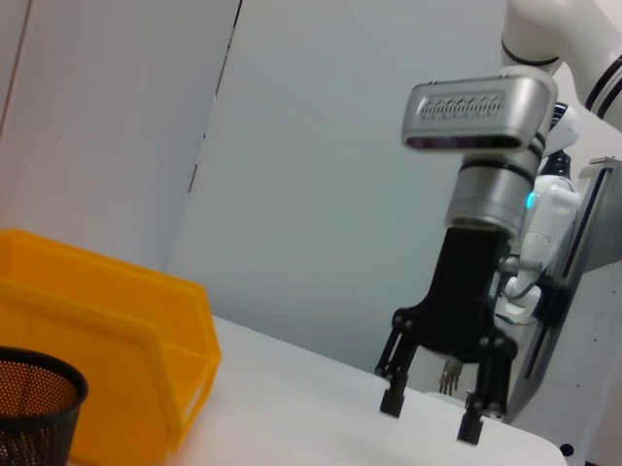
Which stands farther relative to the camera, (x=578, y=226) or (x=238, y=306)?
(x=578, y=226)

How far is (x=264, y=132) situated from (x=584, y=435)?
1.606m

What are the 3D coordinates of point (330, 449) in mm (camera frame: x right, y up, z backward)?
(25, -204, -568)

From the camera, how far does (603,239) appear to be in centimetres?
186.9

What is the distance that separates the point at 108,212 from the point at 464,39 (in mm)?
538

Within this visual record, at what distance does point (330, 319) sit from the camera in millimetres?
906

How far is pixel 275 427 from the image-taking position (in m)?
0.578

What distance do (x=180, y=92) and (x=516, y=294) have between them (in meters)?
1.339

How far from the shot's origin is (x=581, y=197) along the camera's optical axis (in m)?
1.939

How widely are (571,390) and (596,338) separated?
7.24 inches

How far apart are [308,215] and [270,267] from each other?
98mm

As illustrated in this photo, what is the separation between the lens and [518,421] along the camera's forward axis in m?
1.932

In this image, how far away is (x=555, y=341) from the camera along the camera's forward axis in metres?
1.888

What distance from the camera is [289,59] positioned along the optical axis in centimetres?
84.5

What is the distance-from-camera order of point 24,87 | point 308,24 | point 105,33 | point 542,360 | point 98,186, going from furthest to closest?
point 542,360, point 308,24, point 98,186, point 105,33, point 24,87

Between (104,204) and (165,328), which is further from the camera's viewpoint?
(104,204)

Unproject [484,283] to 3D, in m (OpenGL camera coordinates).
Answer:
(0.142, -0.039, -0.469)

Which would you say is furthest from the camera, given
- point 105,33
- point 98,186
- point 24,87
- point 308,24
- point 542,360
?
point 542,360

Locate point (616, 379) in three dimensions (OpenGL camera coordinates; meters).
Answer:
(0.975, -0.451, -1.870)

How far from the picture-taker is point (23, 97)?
0.499 meters

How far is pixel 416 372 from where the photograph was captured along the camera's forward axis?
2.596 metres

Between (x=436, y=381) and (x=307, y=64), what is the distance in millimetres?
2032
